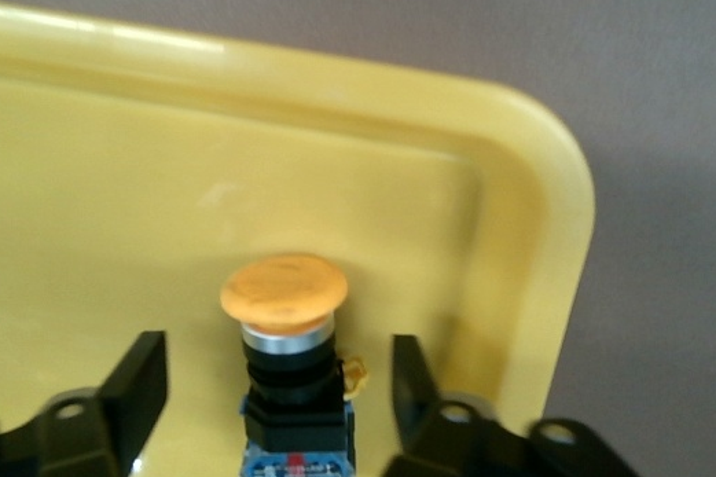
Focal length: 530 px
Q: fingertip offset to the yellow tray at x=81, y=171 in gripper frame?
Travel 0.070 m to the left, 0.055 m up and 0.026 m forward.

